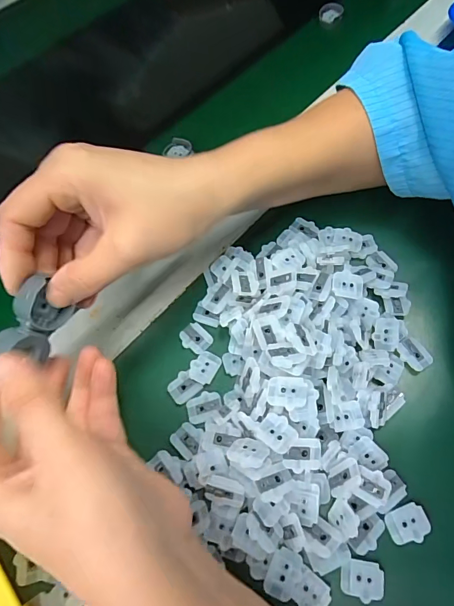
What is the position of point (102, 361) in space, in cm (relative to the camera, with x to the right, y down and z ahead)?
(-6.8, 3.2, 23.4)

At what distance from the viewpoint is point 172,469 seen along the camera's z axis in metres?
0.237

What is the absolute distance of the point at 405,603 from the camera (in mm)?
201

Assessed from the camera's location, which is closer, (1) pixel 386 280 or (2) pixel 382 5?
(1) pixel 386 280

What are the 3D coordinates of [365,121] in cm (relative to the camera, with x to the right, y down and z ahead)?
(8.9, -11.6, 23.5)

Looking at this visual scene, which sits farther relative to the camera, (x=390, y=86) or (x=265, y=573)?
(x=390, y=86)

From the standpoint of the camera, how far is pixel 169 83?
3.242 ft

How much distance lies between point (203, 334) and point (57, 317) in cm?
9.2

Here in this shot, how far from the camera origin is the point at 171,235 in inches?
7.90

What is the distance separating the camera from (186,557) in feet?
0.574

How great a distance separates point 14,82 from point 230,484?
937 millimetres

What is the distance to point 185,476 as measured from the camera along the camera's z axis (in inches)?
9.30

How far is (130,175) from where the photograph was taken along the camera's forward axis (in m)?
0.195

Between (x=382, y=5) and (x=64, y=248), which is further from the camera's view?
(x=382, y=5)

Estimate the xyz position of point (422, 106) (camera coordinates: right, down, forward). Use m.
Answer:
(0.122, -0.123, 0.225)

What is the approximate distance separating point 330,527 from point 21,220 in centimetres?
22.2

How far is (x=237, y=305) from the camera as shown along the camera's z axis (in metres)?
0.269

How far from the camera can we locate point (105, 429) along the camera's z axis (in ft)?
0.747

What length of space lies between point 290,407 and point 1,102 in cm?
93.4

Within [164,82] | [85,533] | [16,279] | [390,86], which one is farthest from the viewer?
[164,82]

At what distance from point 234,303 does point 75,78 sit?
895 millimetres

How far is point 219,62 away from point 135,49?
7.58 inches

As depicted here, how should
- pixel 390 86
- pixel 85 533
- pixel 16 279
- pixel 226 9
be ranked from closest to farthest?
pixel 85 533
pixel 16 279
pixel 390 86
pixel 226 9
